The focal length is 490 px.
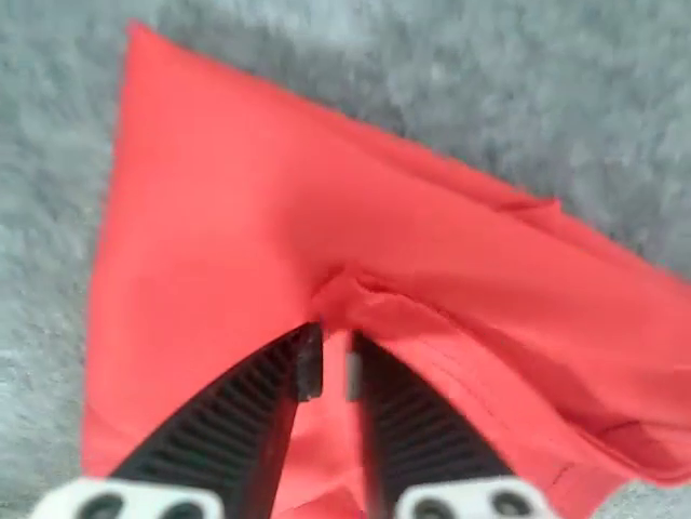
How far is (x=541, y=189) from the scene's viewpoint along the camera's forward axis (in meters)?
0.122

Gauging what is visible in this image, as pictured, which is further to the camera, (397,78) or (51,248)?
(51,248)

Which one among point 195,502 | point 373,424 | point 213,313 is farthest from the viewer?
point 213,313

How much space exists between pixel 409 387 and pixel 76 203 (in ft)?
0.316

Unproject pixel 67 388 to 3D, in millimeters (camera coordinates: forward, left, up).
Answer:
(173, 96, -47)

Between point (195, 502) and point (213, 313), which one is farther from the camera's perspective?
point (213, 313)

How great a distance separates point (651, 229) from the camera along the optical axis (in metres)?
0.131

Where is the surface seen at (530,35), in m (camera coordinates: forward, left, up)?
(0.102, -0.039, 0.046)

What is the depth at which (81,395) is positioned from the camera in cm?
17.5

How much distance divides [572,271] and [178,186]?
0.094 meters

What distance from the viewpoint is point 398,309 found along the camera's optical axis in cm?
12.7

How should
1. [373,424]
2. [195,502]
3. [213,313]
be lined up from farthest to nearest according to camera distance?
1. [213,313]
2. [373,424]
3. [195,502]

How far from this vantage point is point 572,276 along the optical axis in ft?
0.387

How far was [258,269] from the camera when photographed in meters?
0.125

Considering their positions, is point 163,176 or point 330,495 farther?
point 330,495

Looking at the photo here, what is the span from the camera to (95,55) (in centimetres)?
10.6

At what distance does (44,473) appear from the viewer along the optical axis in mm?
205

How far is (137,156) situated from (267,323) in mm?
54

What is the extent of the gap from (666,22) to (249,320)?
118 mm

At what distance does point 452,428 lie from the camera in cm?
9.3

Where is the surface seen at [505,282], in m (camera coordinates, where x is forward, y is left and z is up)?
(0.120, -0.040, -0.007)

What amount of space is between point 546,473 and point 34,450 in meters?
0.191

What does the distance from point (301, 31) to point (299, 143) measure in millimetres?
23
